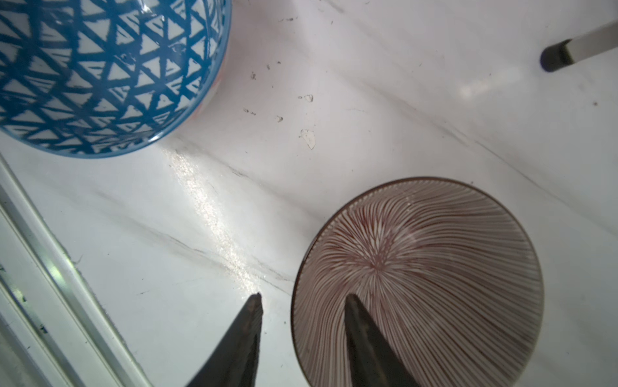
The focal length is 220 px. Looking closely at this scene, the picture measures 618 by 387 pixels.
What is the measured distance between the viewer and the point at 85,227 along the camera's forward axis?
142mm

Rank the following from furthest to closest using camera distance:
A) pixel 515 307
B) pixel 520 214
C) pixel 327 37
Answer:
1. pixel 520 214
2. pixel 327 37
3. pixel 515 307

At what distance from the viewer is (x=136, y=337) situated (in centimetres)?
15.6

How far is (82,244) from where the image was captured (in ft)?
0.472

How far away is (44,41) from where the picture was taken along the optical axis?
10.3 cm

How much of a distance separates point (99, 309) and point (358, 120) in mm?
217

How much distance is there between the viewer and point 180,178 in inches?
5.63

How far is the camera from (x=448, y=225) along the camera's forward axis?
5.16 inches

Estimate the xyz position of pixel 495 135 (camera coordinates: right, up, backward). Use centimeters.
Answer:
(13.0, 3.8, -15.6)

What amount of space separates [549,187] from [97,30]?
30.8cm

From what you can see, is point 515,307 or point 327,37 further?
point 327,37

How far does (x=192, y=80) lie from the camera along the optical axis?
0.122 meters

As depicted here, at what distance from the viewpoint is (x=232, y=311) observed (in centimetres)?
15.9

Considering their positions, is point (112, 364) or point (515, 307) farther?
point (112, 364)

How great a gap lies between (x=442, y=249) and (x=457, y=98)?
9.6 cm

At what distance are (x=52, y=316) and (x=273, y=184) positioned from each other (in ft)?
0.580

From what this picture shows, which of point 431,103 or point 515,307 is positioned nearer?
point 515,307

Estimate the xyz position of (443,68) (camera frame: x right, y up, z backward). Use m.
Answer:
(0.090, 0.079, -0.147)

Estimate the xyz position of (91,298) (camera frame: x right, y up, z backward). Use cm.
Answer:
(-15.1, -6.8, -14.9)

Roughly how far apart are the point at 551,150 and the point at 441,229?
0.107m

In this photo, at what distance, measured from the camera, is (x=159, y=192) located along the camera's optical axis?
5.64 inches

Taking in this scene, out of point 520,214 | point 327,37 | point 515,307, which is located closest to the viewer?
point 515,307

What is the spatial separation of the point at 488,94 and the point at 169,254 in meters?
0.242
